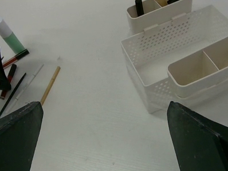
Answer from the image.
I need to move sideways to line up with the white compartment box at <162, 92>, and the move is 9.8 centimetres right.
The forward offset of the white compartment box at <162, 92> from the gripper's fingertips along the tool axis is 14.2 centimetres.
